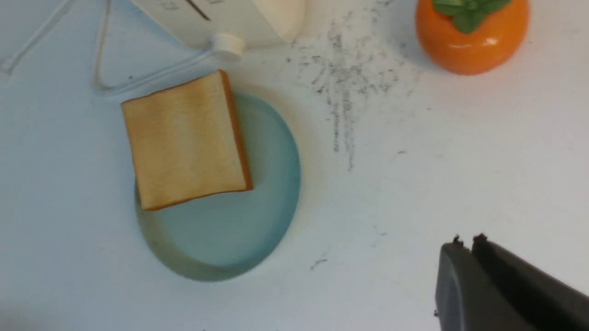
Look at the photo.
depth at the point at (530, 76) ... 334mm
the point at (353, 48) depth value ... 402mm
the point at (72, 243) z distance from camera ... 484mm
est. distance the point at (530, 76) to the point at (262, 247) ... 266mm
